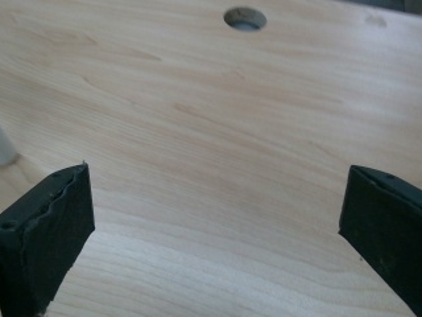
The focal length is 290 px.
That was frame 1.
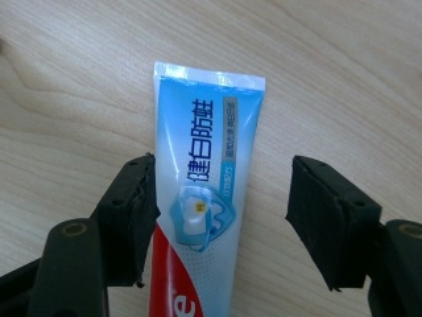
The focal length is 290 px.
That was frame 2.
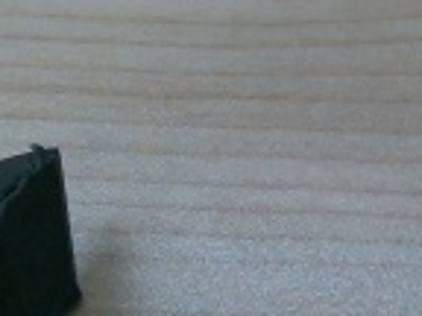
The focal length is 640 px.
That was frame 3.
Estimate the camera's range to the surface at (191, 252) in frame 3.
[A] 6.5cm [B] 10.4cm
[B]
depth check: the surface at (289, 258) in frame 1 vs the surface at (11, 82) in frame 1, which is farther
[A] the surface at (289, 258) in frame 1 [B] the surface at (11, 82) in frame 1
[B]
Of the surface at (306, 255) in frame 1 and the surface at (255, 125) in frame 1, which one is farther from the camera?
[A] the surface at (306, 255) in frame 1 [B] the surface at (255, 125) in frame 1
[B]
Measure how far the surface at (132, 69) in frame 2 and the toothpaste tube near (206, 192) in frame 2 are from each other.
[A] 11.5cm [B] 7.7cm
[B]
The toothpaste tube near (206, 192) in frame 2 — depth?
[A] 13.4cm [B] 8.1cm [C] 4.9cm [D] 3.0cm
[A]
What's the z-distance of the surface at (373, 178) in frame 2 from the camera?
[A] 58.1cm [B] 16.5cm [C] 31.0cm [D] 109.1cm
[B]
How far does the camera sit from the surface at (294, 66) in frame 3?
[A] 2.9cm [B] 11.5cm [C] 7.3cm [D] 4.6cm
[B]
